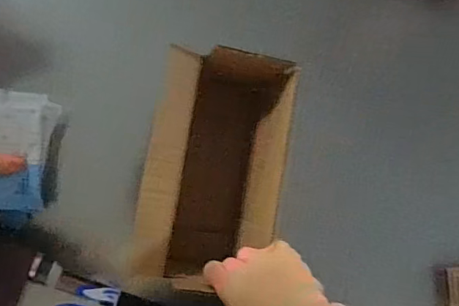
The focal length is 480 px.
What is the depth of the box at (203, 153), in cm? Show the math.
Endpoints: (234, 48), (193, 289)
Real size ≈ 26.2 cm
Size in the image = √((234 − 193)² + (289 − 48)²) = 244 px
Distance from the camera = focal length × real size ÷ size in the image = 480 × 26.2 ÷ 244 = 51.5 cm
